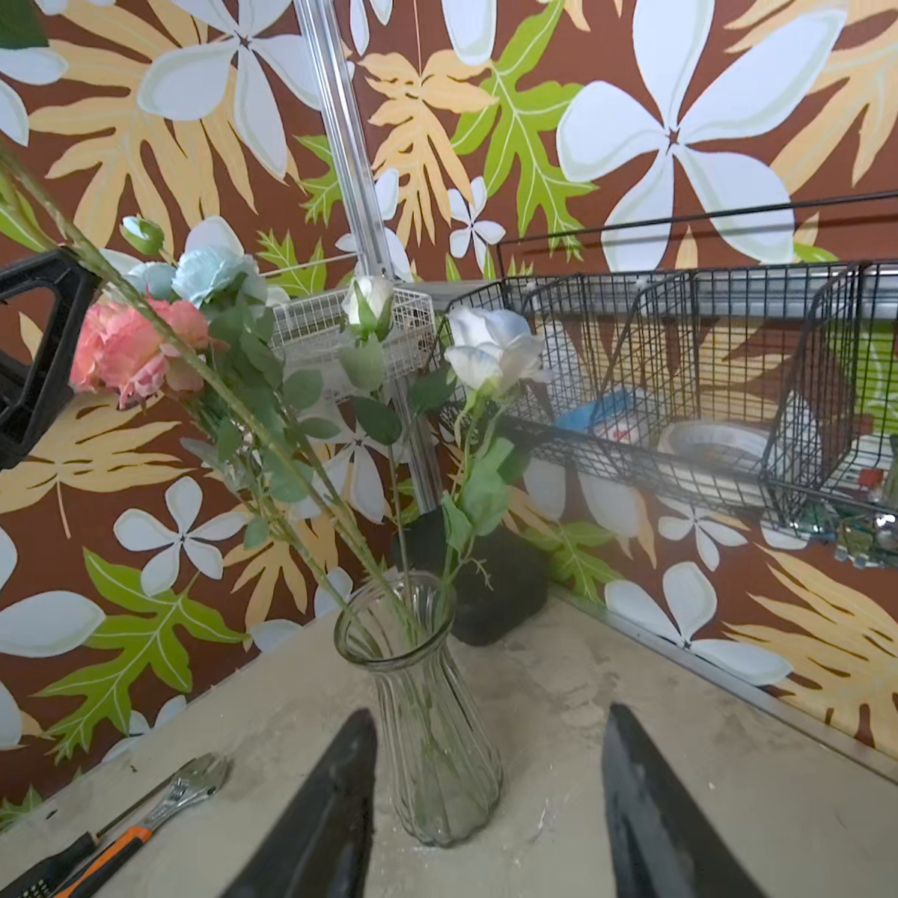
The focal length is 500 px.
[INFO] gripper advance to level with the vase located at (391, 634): 240 millimeters.
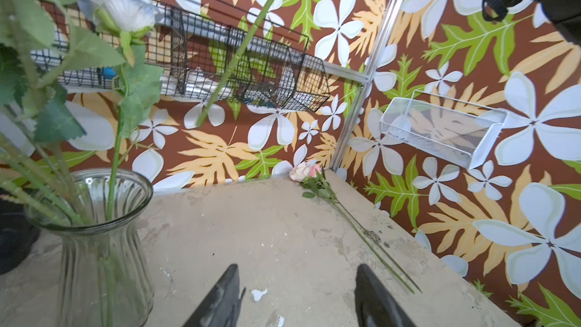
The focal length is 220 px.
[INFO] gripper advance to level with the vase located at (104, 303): 88 millimeters.
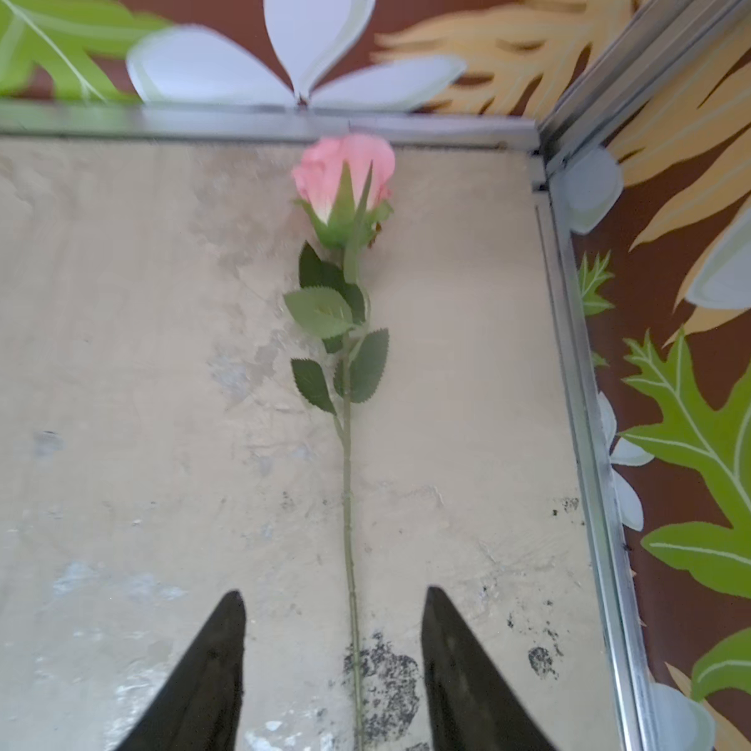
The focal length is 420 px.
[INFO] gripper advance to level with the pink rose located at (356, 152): 202 millimeters.
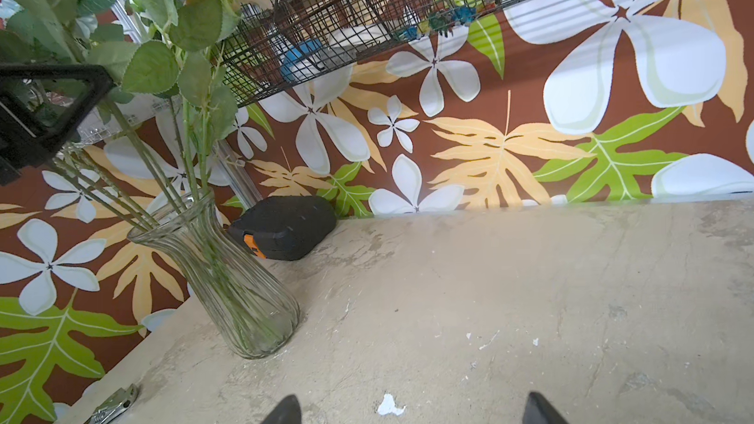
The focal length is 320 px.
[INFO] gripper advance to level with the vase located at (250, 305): 261 millimeters.
